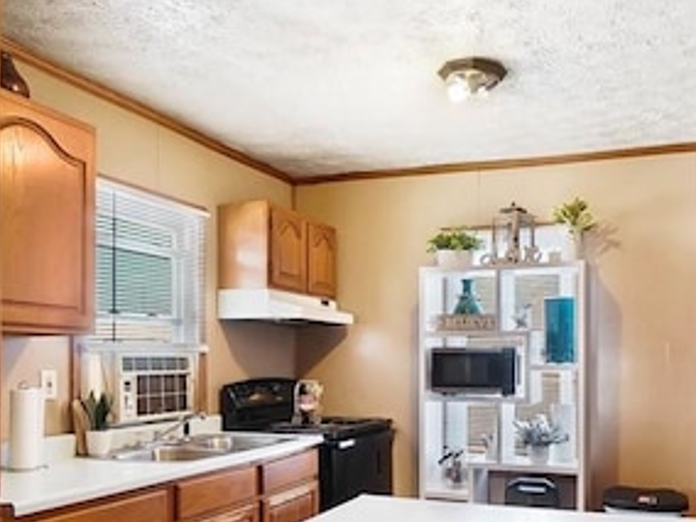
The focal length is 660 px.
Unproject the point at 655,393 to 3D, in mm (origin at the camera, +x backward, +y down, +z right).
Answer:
(-3576, 771, 1812)

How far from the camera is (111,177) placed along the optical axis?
330 centimetres

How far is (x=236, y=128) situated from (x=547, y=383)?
2224mm

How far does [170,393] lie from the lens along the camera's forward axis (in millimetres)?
3490

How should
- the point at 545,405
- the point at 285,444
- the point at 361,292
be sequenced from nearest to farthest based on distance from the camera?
1. the point at 285,444
2. the point at 545,405
3. the point at 361,292

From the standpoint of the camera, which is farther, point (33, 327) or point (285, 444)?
point (285, 444)

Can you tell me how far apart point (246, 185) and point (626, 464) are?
9.29ft

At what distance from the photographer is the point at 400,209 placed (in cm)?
445

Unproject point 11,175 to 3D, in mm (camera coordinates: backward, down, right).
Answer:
(-2409, -247, -1039)

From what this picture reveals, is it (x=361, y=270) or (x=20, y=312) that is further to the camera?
(x=361, y=270)

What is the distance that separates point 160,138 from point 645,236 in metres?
2.69

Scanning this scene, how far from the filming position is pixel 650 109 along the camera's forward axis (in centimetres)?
317

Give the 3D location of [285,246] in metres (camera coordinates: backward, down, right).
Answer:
(-4.00, -0.06, -0.32)

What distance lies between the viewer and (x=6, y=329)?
2.33 meters

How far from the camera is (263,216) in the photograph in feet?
12.6

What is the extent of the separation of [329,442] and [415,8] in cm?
216

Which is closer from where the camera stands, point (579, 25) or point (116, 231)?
point (579, 25)

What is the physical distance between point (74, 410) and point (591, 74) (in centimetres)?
260

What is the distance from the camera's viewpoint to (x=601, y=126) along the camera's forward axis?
3454mm

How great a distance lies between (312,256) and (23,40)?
1882mm

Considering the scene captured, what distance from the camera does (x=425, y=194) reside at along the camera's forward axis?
4395 mm

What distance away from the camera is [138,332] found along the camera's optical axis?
3.40 meters

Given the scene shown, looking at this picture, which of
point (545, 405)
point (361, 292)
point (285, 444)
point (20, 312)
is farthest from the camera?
point (361, 292)
